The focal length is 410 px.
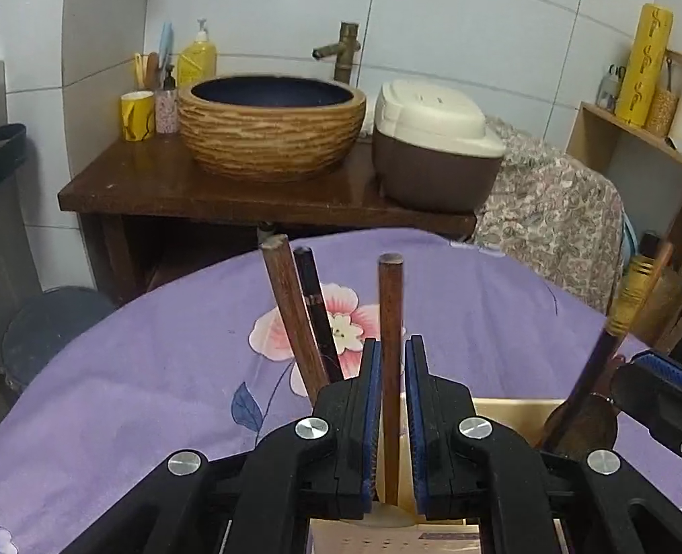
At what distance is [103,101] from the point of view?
0.75 m

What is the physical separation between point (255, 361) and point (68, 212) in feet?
2.06

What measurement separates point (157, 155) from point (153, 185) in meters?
0.15

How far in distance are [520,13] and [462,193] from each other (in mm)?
667

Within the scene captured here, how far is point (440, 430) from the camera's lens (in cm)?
8.1

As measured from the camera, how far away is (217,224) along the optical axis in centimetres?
106.2

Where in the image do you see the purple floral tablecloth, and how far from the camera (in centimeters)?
(157, 385), 34.7 centimeters

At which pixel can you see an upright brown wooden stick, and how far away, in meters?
(391, 325), 0.116 meters

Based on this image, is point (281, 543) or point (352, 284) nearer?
point (281, 543)

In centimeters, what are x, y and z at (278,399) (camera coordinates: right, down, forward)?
(-5.8, 11.0, 35.8)

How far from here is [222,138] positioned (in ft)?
2.13

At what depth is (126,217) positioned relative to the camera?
2.343 ft

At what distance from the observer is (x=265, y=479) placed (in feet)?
0.22

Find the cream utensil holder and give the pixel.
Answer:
(500, 415)

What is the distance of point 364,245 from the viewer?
0.55 metres

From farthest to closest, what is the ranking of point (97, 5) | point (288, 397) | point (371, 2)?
point (371, 2) > point (97, 5) > point (288, 397)

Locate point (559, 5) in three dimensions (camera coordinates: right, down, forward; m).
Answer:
(0.595, -0.763, 0.855)

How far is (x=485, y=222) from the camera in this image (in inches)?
29.24

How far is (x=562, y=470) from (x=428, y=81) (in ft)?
3.64

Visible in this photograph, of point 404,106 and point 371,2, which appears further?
point 371,2

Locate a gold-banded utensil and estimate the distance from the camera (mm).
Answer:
(635,294), 130 mm
